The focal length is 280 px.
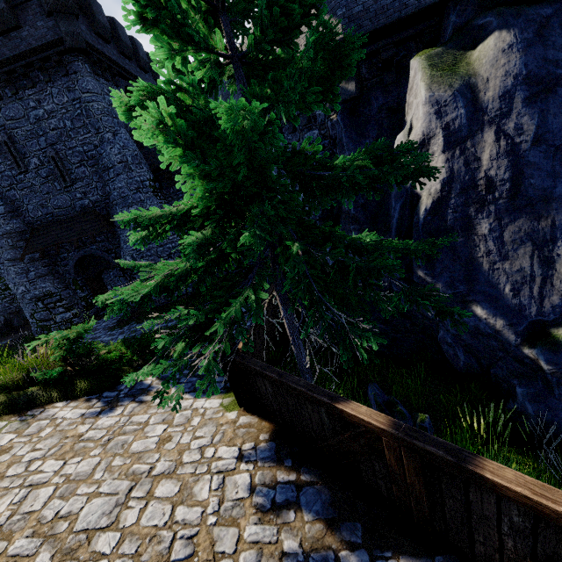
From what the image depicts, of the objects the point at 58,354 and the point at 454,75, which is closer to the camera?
the point at 454,75

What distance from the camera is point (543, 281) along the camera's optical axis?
5.15m

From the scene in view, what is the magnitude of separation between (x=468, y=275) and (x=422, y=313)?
60.9 inches

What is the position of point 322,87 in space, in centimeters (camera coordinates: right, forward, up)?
(55, 373, 257)

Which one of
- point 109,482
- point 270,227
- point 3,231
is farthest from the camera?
point 3,231

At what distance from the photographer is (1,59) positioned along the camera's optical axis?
14125 millimetres

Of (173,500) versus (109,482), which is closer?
(173,500)

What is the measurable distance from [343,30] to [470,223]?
6.06 metres

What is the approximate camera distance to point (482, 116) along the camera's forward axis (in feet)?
18.4

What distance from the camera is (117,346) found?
8117mm

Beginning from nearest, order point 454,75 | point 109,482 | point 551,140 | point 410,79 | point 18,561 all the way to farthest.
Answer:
point 18,561
point 109,482
point 551,140
point 454,75
point 410,79

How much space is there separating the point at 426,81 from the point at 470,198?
282cm

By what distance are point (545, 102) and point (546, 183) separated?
4.91 ft

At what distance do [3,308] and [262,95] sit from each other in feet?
103

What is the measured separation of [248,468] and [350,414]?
2.01 meters

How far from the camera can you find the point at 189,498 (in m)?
3.71

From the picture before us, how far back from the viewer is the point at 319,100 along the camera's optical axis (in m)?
3.97

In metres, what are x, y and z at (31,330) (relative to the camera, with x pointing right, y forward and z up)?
(-18.64, 20.97, -3.70)

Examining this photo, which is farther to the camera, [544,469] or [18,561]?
[544,469]

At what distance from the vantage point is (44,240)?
1709cm

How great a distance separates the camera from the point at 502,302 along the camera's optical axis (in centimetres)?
546

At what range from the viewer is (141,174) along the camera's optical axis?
1652cm

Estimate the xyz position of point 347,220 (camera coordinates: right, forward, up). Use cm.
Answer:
(204, 864, 185)
